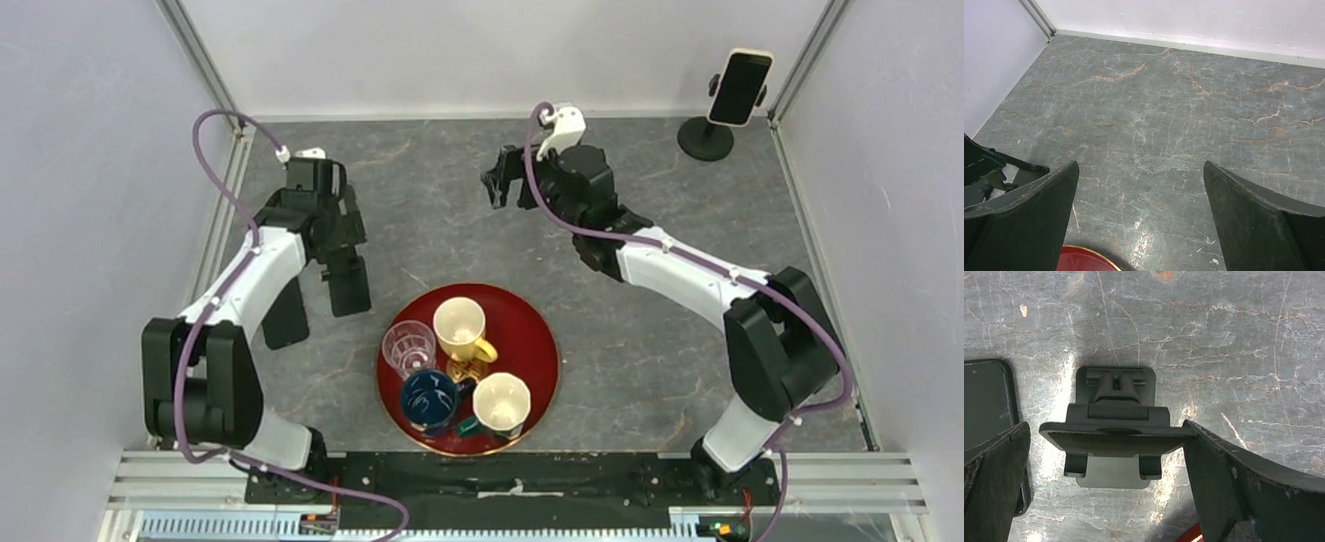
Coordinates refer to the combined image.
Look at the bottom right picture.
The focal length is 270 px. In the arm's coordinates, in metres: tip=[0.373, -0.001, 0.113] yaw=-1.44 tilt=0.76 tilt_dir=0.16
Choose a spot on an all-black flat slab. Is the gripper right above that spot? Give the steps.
All-black flat slab: pixel (969, 401)
Where the gripper would land: (1106, 429)
Error right in the image: about -0.126 m
Error up in the image: about 0.002 m
Image right, in the arm's axes = (cos(yaw), sin(yaw)) = (cos(-1.44), sin(-1.44)) = (0.130, -0.991)
Image up, in the arm's axes = (-sin(yaw), cos(yaw)) = (0.991, 0.130)
Move = error right * image right + error up * image up = -0.126 * (0.130, -0.991) + 0.002 * (0.991, 0.130) = (-0.014, 0.125) m
Goal = tip + move = (0.373, -0.001) + (-0.014, 0.125) = (0.359, 0.124) m
Distance to move = sqrt((-0.014)^2 + 0.125^2) = 0.126 m
Lined up (within 0.02 m)? 0.126 >= 0.02, so no
